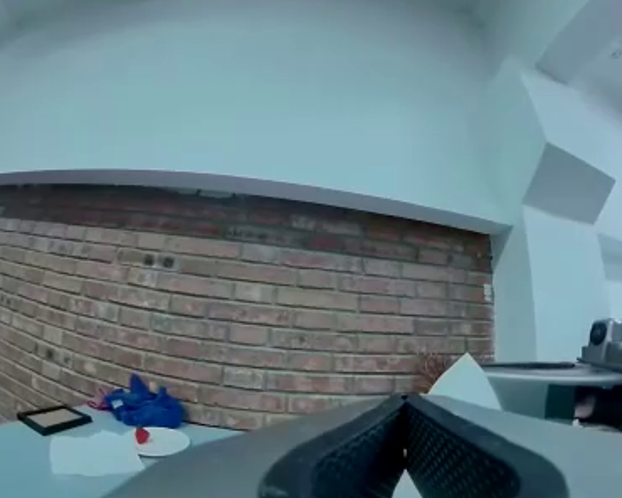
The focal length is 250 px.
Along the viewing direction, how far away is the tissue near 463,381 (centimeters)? 11.5cm
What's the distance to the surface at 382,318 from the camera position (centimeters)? 70.3cm
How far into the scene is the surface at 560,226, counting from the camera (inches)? 22.7in
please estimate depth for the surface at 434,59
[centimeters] 91.7cm
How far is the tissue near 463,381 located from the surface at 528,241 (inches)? 28.4in
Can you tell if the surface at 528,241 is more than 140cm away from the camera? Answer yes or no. no
